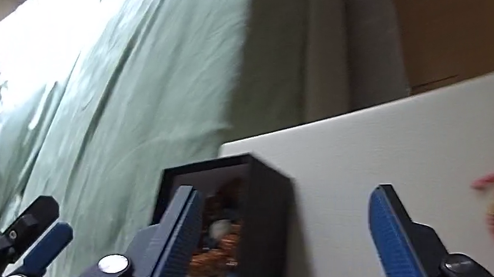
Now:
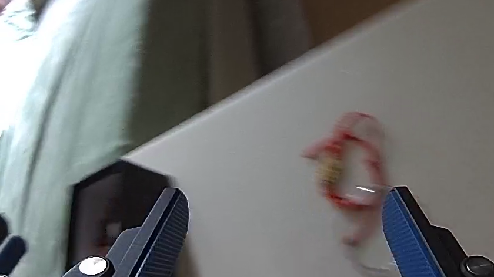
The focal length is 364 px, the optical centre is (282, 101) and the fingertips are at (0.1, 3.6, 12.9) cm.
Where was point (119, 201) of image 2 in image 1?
[237, 198]
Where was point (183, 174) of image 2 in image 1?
[308, 178]
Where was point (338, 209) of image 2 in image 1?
out of view
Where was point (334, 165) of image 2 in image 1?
out of view
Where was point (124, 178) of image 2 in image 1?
[250, 175]
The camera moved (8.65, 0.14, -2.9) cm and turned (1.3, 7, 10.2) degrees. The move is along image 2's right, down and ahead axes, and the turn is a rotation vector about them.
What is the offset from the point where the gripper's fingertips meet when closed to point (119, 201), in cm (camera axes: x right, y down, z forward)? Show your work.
In image 1: (237, 198)
Lens distortion: too large to triangulate
Depth ≈ 25.4 cm
Right of the camera ≈ -12.7 cm
Down from the camera ≈ 7.7 cm
From the fingertips = (right, down, depth) - fingertips = (-12.7, 7.7, 25.4) - (0.1, 3.6, 12.9) = (-12.8, 4.1, 12.5) cm
Between the fingers? no
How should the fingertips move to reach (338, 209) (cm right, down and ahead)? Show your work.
In image 1: out of view, so can't triangulate
Depth ≈ 21.4 cm
Right of the camera ≈ 3.4 cm
Down from the camera ≈ 6.6 cm
From the fingertips = (right, down, depth) - fingertips = (3.4, 6.6, 21.4) - (0.1, 3.6, 12.9) = (3.3, 3.0, 8.5) cm
Between the fingers? no
